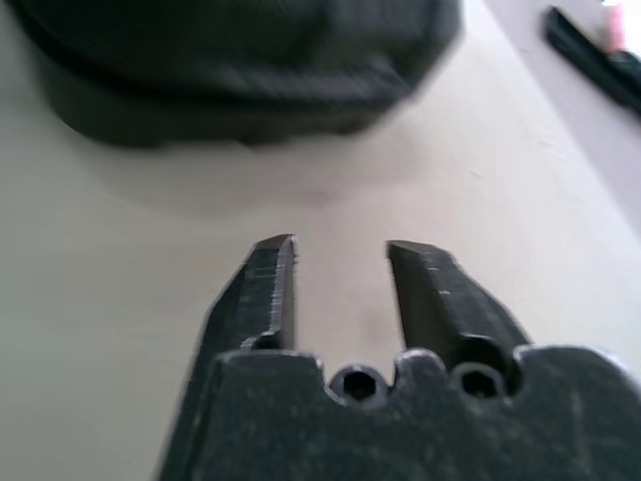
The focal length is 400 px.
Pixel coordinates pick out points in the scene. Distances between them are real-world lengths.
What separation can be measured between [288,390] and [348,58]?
0.349ft

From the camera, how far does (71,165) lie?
11.7cm

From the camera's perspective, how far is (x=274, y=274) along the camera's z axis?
0.077 meters

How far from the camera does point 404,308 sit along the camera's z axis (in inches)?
3.55

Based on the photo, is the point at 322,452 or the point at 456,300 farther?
the point at 456,300

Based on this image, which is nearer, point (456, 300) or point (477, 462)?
point (477, 462)

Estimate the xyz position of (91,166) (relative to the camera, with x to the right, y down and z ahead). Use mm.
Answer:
(-69, -20, 120)

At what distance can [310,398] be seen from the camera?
5.4cm

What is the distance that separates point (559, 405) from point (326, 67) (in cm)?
11.0

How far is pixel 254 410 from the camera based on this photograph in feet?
0.172

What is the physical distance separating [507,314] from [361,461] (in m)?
0.040

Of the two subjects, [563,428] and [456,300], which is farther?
[456,300]

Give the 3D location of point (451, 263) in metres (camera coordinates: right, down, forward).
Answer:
(0.028, 0.006, 0.084)

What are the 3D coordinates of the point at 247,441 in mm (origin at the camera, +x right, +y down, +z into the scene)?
(-9, 26, 48)

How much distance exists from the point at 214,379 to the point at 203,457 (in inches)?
0.49

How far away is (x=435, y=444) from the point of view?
0.048m

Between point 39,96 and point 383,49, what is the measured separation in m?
0.110

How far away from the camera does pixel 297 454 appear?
47mm

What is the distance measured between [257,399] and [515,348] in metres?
0.043

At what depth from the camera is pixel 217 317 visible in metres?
0.067

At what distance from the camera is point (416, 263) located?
8.5 centimetres
